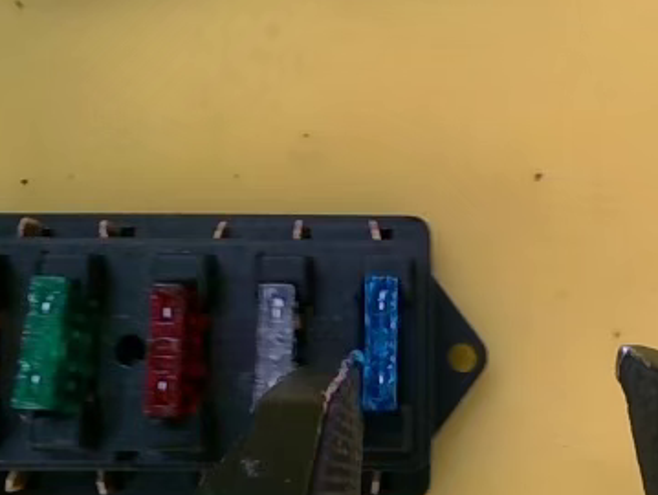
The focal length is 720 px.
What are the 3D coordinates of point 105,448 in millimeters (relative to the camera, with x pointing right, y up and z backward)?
(-39, -35, -130)

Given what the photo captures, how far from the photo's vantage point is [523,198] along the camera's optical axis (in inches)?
5.60

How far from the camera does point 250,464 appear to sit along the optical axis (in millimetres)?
70

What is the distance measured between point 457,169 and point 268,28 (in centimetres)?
5.0

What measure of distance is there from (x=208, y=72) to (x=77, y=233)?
43 mm

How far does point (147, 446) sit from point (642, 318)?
3.71 inches

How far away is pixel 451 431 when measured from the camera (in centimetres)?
13.5

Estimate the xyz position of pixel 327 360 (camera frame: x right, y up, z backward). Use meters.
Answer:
(0.000, -0.020, -0.129)

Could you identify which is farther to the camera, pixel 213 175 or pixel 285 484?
pixel 213 175

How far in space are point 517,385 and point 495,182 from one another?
4.1cm

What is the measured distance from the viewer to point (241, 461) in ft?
0.233

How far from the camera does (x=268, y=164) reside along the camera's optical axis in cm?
15.3

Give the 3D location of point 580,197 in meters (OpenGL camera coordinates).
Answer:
(0.050, 0.010, -0.140)

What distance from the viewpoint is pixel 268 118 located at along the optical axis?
0.155m

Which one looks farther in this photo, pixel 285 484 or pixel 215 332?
pixel 215 332

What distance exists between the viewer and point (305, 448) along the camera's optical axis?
0.071 metres

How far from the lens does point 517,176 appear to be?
14.3 centimetres

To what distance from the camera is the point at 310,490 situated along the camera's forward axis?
67 mm

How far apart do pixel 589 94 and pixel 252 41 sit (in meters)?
0.071

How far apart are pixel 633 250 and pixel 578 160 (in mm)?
21

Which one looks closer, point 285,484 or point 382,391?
point 285,484
